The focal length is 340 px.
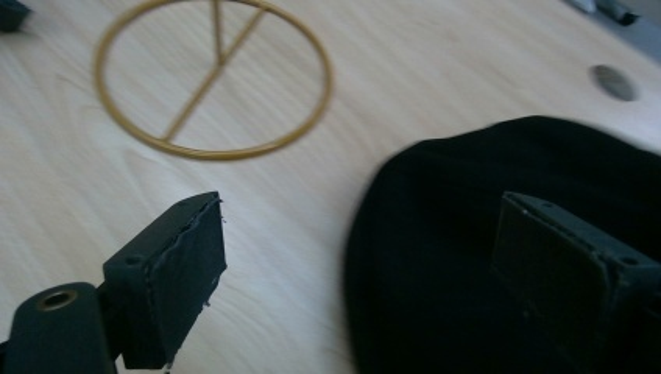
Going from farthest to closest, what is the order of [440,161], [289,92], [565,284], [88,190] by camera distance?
[289,92], [440,161], [88,190], [565,284]

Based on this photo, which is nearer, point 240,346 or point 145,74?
point 240,346

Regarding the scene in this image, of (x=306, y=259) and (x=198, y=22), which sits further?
(x=198, y=22)

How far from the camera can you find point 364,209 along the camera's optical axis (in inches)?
7.99

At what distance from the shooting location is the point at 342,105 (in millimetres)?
245

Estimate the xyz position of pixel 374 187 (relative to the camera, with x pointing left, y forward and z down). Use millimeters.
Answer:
(-28, 210, 1)

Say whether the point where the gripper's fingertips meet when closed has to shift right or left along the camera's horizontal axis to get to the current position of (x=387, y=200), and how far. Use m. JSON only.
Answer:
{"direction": "right", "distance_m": 0.026}

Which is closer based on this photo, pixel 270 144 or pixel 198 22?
pixel 270 144

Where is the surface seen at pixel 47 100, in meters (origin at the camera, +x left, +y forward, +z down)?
(0.168, 0.201, -0.051)

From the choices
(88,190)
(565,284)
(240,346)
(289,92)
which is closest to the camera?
(565,284)

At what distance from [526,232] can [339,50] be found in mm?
234

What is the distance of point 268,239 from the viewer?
18.7 centimetres

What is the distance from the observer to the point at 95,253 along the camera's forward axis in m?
0.166

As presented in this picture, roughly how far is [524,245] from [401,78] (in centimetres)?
22.0

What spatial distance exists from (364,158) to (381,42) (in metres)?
0.123

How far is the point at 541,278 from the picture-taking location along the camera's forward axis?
0.240 feet

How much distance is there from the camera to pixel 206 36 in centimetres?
25.2

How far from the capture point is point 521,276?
0.259 ft

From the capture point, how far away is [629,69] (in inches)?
13.84

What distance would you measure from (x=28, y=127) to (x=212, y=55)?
0.118 meters

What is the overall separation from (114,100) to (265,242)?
13.2 centimetres

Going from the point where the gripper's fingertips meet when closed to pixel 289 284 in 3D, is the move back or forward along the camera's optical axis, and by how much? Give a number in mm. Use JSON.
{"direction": "forward", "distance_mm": 66}

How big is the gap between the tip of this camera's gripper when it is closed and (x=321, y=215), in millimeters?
90

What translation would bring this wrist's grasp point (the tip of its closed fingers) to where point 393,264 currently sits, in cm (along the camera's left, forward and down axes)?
(-2.6, 7.3, 3.6)

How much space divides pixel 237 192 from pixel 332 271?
0.071m

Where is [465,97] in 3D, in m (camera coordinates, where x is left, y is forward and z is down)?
(-0.111, 0.277, -0.073)

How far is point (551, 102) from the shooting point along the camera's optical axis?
0.298 meters
